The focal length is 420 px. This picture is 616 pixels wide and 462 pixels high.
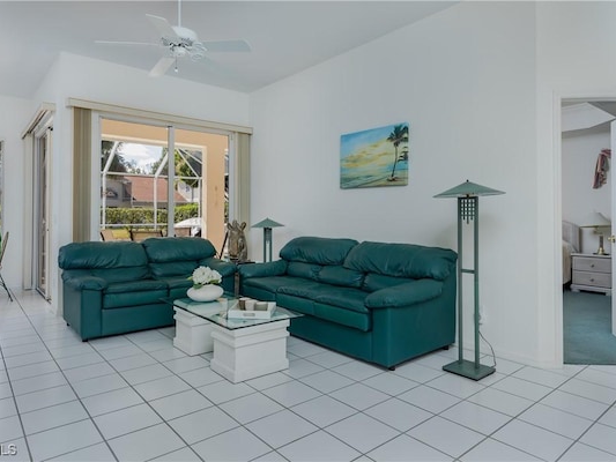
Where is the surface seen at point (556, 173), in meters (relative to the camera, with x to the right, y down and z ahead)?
(1.98, -0.46, 3.32)

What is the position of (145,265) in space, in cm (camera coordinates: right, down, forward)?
(-185, 39, 480)

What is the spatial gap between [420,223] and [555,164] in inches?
49.2

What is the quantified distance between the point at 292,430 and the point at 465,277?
2.19 metres

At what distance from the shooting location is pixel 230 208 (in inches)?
251

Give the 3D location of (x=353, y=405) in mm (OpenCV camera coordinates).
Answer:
(283, 1098, 2628)

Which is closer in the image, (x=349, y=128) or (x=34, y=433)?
(x=34, y=433)

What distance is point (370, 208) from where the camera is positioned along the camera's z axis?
4591mm

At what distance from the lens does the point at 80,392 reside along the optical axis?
2812 mm

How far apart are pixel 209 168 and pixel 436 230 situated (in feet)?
12.3

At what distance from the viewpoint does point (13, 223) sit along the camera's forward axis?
666cm

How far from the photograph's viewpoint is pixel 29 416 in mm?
2471

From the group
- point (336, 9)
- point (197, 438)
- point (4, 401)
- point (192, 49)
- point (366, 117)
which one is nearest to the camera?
point (197, 438)

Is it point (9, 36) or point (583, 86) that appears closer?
point (583, 86)

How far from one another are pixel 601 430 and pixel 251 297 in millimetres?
3201

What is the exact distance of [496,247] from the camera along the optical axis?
140 inches

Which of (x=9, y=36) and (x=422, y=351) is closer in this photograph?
(x=422, y=351)

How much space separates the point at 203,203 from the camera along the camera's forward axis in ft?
20.7

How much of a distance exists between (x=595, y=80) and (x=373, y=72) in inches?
81.2

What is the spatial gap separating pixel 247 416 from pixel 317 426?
42 cm

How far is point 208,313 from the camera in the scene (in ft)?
11.0

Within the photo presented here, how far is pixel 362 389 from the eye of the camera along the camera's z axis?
2.88m

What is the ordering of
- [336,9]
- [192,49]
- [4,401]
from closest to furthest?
1. [4,401]
2. [192,49]
3. [336,9]
